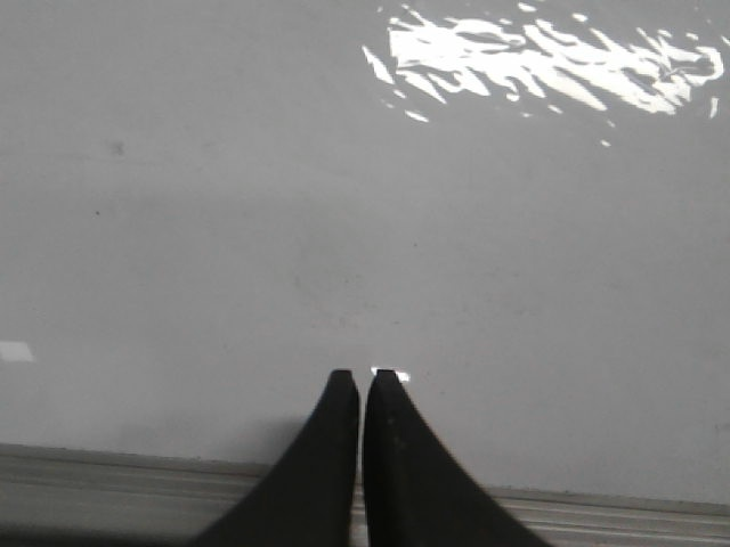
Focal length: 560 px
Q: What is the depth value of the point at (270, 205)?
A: Approximately 6.0 in.
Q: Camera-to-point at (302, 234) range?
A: Approximately 6.0 in.
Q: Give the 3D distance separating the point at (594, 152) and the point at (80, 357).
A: Approximately 5.9 in.
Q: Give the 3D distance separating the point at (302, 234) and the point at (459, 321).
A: Approximately 1.9 in.
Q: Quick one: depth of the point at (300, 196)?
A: Approximately 6.0 in.
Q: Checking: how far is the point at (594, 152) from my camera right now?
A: Approximately 6.3 in.
